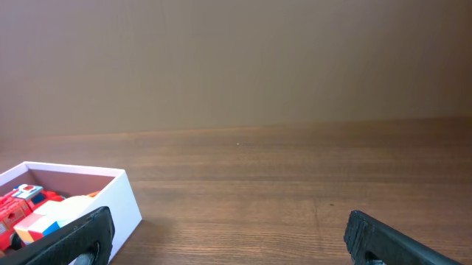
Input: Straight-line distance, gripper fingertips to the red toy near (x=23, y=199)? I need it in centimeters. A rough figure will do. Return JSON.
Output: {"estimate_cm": 37}
